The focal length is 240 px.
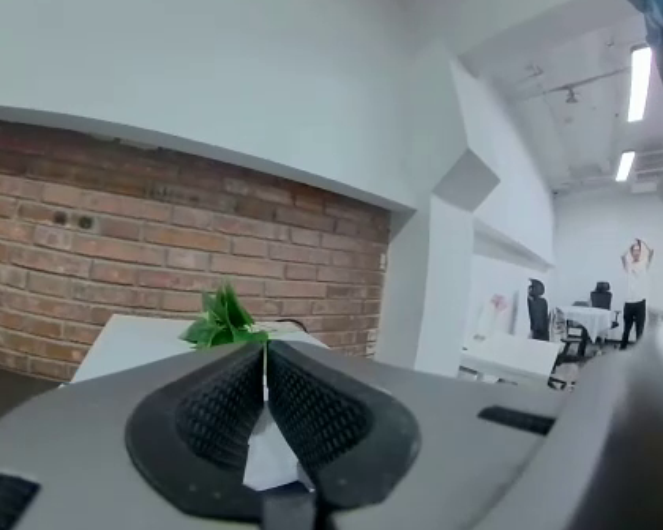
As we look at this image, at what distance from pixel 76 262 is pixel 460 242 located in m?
1.349

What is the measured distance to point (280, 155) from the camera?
21.51 inches

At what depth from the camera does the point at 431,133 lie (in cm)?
86.4

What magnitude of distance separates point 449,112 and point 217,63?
835 mm

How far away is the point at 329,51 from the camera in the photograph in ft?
2.071

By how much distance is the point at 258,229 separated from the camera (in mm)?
664

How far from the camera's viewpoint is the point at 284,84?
1.766ft

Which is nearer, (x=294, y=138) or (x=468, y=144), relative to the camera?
(x=294, y=138)

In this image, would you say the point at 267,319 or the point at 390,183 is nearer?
the point at 267,319

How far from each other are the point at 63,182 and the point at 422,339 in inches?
47.87

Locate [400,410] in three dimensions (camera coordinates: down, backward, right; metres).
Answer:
(0.041, -0.066, 0.021)

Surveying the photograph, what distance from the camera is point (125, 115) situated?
0.307 m

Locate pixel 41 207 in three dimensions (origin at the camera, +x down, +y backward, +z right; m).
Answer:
(-0.111, -0.287, -0.674)

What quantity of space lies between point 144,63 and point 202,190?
358 mm

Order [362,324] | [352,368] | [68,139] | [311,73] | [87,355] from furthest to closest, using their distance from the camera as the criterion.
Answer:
[362,324] → [311,73] → [68,139] → [87,355] → [352,368]

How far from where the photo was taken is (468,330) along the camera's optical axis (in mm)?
1634

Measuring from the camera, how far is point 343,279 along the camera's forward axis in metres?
0.885

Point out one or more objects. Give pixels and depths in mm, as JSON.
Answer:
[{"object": "plant", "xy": [224, 316], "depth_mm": 338}]
